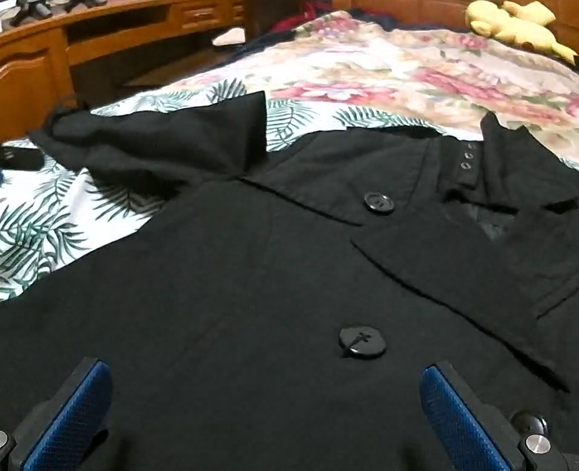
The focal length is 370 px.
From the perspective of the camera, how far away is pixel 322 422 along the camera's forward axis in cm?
13.2

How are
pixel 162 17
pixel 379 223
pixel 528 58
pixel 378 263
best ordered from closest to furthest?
pixel 378 263 < pixel 379 223 < pixel 528 58 < pixel 162 17

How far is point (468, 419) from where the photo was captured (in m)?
0.079

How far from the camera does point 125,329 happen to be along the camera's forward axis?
0.529 ft

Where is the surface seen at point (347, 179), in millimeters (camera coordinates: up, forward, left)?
(43, 285, -45)

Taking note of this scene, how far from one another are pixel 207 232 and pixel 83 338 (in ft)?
0.331

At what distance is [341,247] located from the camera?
0.730 feet

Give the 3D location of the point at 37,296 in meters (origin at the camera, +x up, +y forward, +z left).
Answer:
(-0.032, 0.166, 0.135)

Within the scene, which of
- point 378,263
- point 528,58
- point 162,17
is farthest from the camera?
point 162,17

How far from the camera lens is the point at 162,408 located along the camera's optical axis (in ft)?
0.425

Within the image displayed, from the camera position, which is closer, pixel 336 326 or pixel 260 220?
pixel 336 326

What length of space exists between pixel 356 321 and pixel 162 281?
104 mm

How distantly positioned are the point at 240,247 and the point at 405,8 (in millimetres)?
1678

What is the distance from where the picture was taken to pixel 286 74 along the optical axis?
2.454ft

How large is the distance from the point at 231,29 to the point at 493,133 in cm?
167.8

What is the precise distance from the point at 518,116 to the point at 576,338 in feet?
1.772

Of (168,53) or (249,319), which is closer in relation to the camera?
(249,319)

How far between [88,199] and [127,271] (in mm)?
137

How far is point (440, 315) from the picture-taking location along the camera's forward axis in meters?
0.184

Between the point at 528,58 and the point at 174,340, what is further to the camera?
the point at 528,58

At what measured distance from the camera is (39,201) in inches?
11.74

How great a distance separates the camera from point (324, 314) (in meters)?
0.181

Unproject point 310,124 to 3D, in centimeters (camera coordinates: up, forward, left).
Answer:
(13.9, 45.5, -2.8)
